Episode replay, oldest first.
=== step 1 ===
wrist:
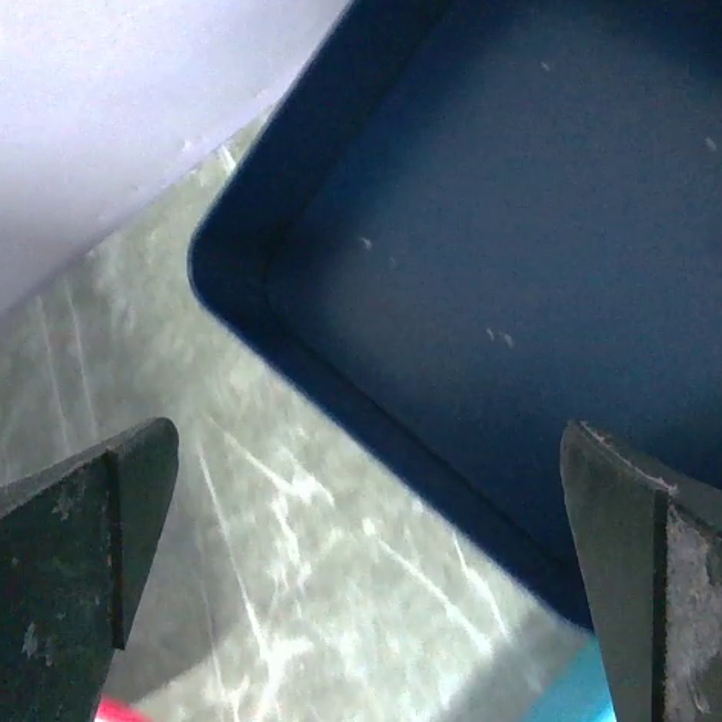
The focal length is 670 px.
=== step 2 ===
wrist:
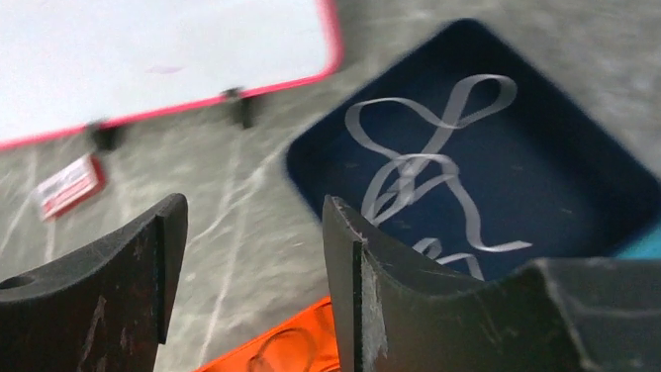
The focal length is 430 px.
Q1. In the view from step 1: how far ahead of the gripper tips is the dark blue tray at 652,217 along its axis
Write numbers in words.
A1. Ten centimetres

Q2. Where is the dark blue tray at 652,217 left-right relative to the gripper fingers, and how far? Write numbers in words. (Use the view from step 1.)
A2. Right by ten centimetres

